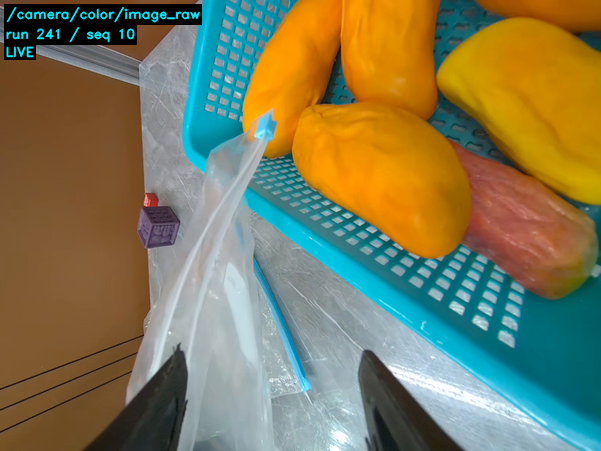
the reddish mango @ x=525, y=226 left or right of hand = right
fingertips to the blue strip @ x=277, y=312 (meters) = 0.237
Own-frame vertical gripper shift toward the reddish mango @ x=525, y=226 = up
